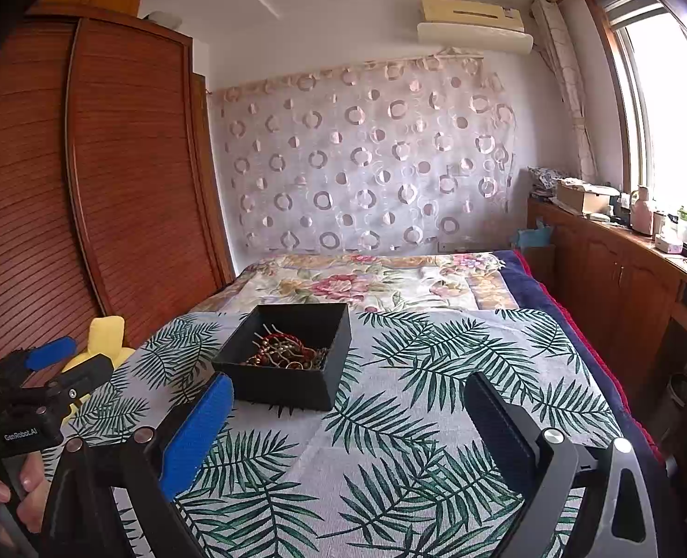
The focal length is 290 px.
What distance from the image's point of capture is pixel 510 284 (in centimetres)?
104.6

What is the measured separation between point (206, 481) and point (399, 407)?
0.657ft

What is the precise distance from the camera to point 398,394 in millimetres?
272

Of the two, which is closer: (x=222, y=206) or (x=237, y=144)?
(x=237, y=144)

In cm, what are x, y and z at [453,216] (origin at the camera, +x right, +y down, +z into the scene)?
(81.0, -47.2, 198.3)

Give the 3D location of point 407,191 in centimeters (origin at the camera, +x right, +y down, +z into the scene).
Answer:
(46.7, -64.8, 199.3)

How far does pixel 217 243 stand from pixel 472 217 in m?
1.728

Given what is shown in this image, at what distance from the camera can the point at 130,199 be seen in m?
0.825

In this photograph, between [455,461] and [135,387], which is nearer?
[455,461]

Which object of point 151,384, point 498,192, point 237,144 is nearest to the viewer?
point 151,384

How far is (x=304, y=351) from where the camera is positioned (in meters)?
0.306

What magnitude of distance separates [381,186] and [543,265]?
4.123 feet

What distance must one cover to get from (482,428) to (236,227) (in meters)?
2.476

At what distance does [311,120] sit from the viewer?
1892 mm

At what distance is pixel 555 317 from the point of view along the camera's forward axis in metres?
0.766

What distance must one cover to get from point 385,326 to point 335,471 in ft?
0.742

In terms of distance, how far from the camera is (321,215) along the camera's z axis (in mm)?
2167

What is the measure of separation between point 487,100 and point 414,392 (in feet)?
7.111

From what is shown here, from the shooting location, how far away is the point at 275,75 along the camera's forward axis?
177.7 cm

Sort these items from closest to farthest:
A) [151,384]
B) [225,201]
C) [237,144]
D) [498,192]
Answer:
[151,384], [498,192], [237,144], [225,201]

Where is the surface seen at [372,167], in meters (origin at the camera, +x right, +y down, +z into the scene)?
(0.207, -0.818, 1.966)

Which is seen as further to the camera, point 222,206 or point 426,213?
point 222,206

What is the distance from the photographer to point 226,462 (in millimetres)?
207
